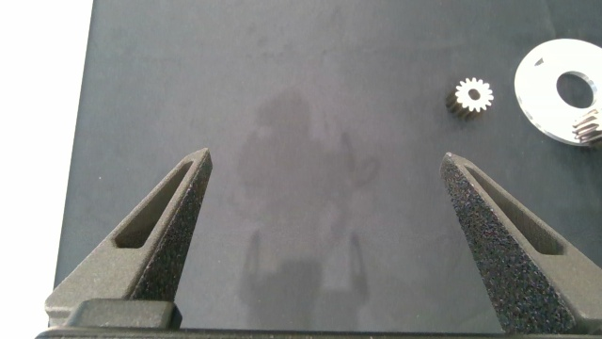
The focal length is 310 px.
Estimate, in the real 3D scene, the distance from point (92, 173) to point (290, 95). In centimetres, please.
Best guess: 24 centimetres.

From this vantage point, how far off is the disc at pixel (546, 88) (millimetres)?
Estimated at 366 millimetres.

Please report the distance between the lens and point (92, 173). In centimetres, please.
It's about 33 centimetres away.

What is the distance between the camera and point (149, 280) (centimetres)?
Close to 7 centimetres.

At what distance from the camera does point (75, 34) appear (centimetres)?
Around 38 centimetres.

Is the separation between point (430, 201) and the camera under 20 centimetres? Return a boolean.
false

